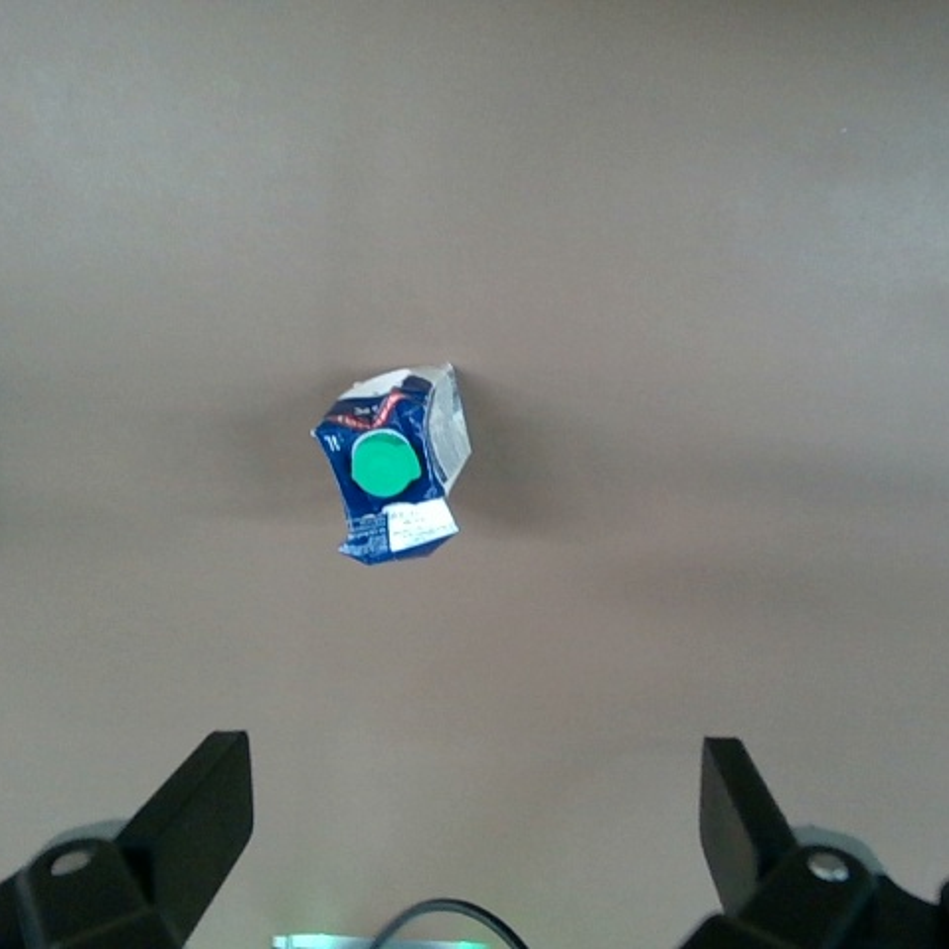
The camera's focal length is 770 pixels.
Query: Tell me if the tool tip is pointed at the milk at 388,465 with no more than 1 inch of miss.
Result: no
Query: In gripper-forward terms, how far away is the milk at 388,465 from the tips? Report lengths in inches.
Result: That'd be 9.2 inches.
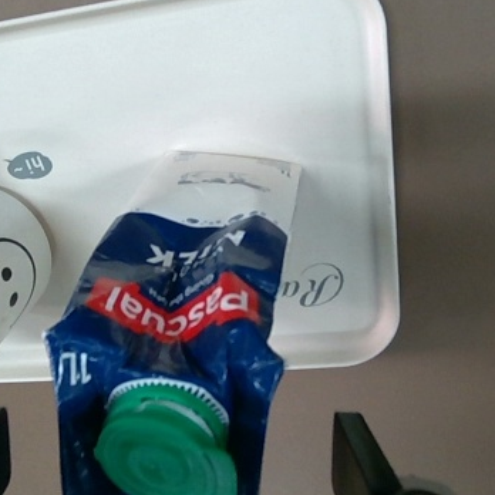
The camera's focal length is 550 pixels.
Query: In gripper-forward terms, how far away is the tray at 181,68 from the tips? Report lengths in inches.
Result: That'd be 5.5 inches.
